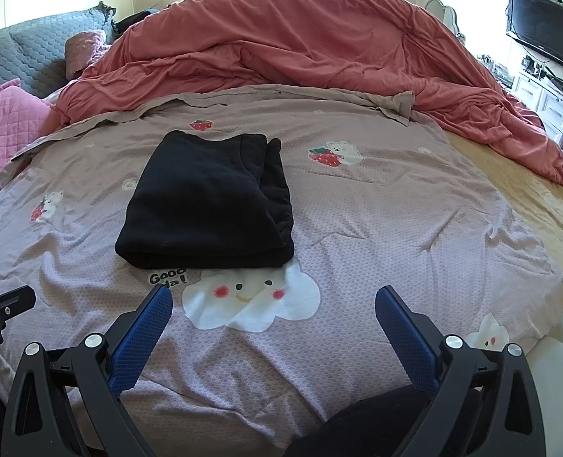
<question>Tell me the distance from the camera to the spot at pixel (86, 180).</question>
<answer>About 38.2 centimetres</answer>
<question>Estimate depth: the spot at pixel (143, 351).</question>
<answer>About 7.9 centimetres</answer>
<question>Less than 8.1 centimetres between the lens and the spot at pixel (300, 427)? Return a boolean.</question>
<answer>False</answer>
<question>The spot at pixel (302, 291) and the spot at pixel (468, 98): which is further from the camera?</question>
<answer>The spot at pixel (468, 98)</answer>
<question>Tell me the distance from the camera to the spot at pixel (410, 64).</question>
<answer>About 63.7 centimetres</answer>
